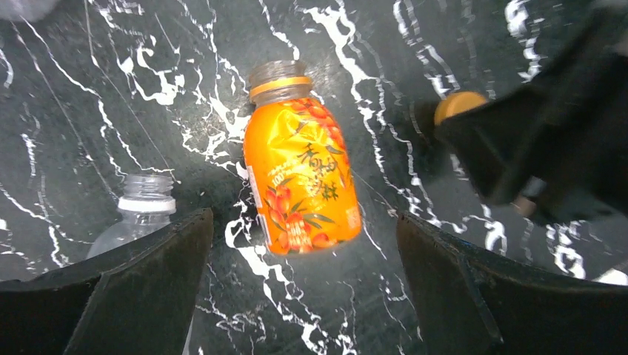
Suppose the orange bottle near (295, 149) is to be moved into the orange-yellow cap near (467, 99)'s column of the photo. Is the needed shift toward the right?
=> yes
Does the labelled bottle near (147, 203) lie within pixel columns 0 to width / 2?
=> yes
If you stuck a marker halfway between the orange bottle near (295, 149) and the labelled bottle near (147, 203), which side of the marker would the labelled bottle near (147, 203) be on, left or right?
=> left
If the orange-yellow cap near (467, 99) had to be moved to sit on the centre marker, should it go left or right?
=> left
